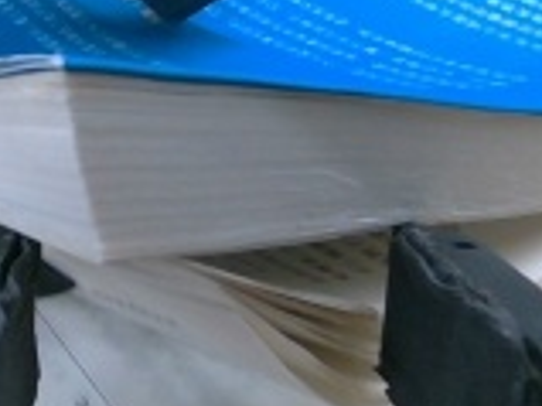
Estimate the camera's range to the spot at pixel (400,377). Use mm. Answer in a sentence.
The estimated depth of the spot at pixel (400,377) from the camera is 97 millimeters.
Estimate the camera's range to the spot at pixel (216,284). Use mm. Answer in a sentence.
The estimated depth of the spot at pixel (216,284) from the camera is 97 millimeters.
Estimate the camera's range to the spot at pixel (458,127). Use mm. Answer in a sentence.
The estimated depth of the spot at pixel (458,127) from the camera is 95 millimeters.
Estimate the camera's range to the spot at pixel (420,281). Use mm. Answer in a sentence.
The estimated depth of the spot at pixel (420,281) from the camera is 91 millimeters.
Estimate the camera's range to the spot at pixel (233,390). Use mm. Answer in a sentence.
The estimated depth of the spot at pixel (233,390) from the camera is 141 millimeters.
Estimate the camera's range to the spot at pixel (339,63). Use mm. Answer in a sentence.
The estimated depth of the spot at pixel (339,63) from the camera is 168 millimeters.
